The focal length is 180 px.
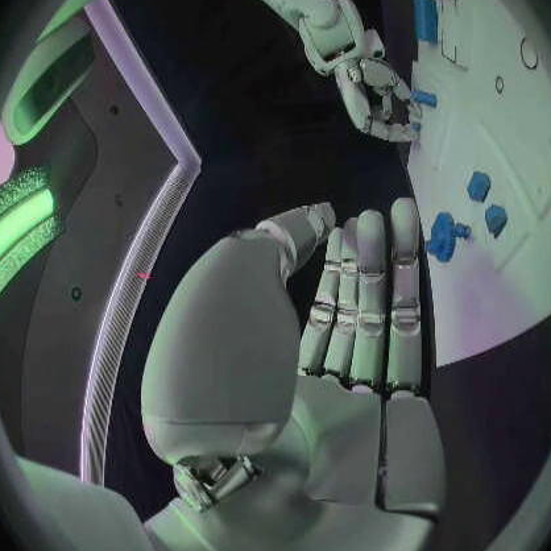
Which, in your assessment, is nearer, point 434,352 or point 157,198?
point 434,352

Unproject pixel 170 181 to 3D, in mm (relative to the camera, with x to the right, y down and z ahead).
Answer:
(-950, -670, 1364)

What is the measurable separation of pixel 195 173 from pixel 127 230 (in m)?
0.75

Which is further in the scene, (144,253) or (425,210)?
(144,253)

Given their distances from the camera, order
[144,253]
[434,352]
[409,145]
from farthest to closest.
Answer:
[144,253] → [409,145] → [434,352]

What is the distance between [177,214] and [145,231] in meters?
0.30

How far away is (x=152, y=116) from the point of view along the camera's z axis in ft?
4.15

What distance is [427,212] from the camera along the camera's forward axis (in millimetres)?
246

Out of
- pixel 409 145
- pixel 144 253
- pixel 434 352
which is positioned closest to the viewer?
pixel 434 352

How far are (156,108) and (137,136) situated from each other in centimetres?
33.6

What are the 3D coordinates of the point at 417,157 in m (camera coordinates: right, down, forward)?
(0.291, -0.195, 0.263)

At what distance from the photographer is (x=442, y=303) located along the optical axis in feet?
0.65

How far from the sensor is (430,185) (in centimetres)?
22.1

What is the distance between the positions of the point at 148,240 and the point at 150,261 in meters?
0.14

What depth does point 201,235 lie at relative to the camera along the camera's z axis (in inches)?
42.86

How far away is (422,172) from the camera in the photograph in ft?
0.81

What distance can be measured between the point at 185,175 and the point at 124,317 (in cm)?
112.4

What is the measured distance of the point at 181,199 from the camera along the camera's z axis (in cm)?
141.8

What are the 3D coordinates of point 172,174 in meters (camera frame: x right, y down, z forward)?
(-0.948, -0.724, 1.368)

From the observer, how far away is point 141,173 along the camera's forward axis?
1.27 meters

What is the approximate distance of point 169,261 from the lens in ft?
3.92

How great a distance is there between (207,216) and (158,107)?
4.382ft
